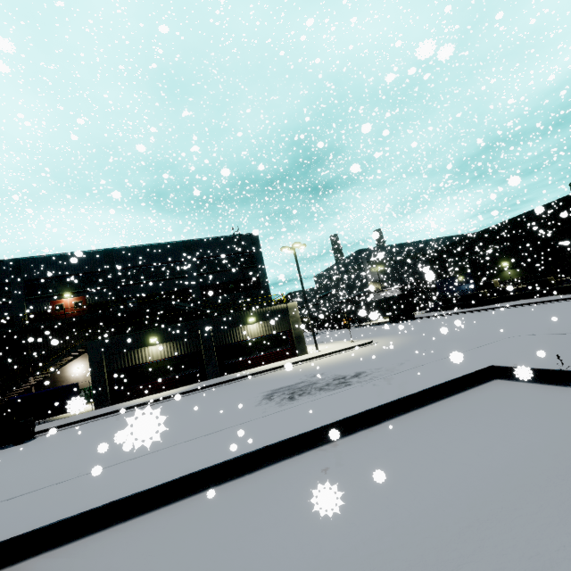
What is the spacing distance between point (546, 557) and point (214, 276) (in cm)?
3233

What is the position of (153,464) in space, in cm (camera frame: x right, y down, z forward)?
(-355, 480, 766)

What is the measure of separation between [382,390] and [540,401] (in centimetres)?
406

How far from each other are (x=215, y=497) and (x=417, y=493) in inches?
163

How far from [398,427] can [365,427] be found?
3.03 ft

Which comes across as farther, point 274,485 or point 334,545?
point 274,485

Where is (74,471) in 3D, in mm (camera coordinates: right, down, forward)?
(-6865, 6052, 9289)

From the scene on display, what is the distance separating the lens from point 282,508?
5.34 m

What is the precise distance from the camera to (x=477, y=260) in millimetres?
37312

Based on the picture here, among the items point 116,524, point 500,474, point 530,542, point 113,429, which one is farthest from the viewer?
point 113,429

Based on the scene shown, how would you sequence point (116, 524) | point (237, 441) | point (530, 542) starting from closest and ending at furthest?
1. point (530, 542)
2. point (116, 524)
3. point (237, 441)

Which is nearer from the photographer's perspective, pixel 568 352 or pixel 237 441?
pixel 237 441

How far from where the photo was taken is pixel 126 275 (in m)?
30.6

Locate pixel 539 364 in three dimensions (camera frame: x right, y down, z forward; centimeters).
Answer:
(778, 242, 875)

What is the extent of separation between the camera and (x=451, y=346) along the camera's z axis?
624 inches

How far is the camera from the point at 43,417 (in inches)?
776

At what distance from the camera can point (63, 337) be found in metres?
27.8

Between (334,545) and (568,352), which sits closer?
(334,545)

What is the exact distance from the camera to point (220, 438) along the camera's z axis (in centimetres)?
850

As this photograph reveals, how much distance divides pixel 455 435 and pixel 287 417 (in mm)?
4655

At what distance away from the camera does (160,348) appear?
11.7 meters

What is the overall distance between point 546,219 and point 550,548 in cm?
4682

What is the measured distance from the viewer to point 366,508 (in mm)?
4809
